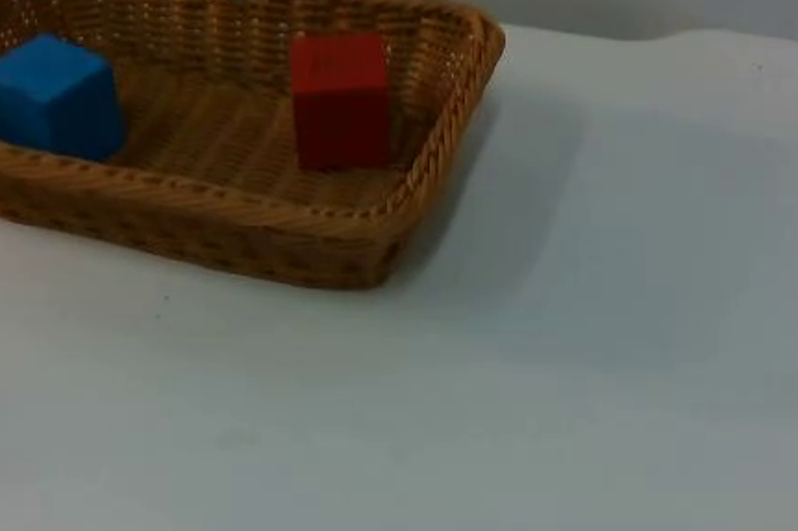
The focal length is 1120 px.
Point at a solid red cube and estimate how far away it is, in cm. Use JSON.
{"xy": [339, 71], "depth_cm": 57.8}
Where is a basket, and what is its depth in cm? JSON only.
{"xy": [204, 185], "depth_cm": 52.0}
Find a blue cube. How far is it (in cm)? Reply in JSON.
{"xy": [47, 93], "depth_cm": 57.4}
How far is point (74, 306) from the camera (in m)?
0.562
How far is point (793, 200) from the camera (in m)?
0.599
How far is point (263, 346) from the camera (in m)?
0.540
